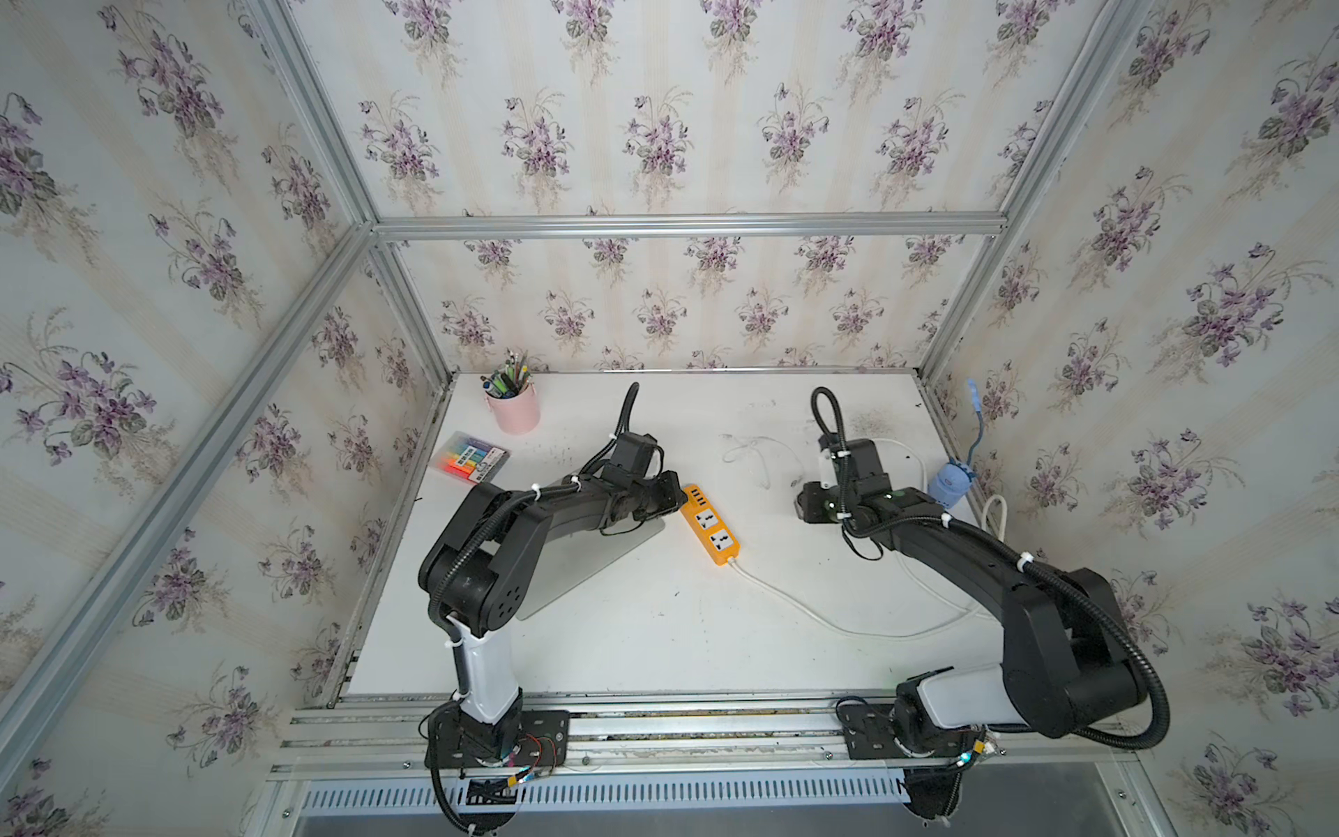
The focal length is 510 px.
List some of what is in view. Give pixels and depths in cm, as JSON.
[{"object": "pens in cup", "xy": [515, 377], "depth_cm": 104.9}, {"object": "pink pen cup", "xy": [519, 414], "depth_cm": 104.3}, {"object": "white power strip cord", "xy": [738, 586], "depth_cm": 89.7}]
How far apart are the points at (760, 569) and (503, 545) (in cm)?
53.3
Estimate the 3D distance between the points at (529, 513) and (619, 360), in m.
0.747
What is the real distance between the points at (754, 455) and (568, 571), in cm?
43.9
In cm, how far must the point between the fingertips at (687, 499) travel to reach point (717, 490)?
7.1
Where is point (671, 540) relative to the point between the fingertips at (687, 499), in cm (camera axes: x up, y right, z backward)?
-7.4, -2.9, 1.3
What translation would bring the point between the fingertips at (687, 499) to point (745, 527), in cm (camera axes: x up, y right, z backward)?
-5.1, 10.8, 0.4
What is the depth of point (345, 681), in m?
0.810
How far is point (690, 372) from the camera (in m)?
1.255
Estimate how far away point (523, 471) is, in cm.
104.3
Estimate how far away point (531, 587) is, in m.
0.868
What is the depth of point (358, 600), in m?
0.912
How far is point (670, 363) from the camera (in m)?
1.236
